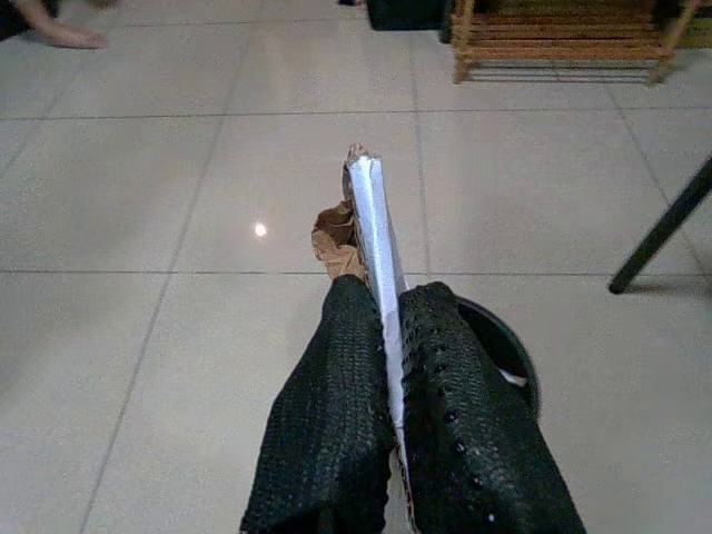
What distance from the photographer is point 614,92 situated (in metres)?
1.136

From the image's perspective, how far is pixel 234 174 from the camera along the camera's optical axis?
1.057m

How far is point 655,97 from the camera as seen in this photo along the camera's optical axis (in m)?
1.117

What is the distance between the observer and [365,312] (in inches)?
3.06

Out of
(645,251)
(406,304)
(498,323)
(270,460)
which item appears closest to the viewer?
(270,460)

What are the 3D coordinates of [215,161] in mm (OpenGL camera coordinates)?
(-344, 243, -1087)

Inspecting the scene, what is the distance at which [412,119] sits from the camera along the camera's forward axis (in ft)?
3.697

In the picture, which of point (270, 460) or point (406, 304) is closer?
point (270, 460)

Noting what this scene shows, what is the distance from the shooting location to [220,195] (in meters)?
1.021

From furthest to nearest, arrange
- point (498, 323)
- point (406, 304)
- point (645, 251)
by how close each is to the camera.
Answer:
point (645, 251), point (498, 323), point (406, 304)

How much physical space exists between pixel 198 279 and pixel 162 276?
77 millimetres

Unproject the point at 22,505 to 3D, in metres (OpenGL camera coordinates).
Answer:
(-0.513, -0.372, -0.691)

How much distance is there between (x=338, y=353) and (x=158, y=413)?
80.1 cm

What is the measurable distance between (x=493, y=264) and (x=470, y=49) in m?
0.596

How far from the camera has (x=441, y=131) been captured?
1092mm

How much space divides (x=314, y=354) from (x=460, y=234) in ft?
2.872

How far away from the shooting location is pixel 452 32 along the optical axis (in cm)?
128.5

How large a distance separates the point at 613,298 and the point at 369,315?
0.876 m

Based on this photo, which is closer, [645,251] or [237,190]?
[645,251]

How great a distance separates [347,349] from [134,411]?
2.702 feet

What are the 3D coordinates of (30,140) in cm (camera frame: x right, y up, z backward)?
(-87.3, 32.5, -119.7)

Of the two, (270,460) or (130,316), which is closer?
(270,460)

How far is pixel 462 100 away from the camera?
3.799ft
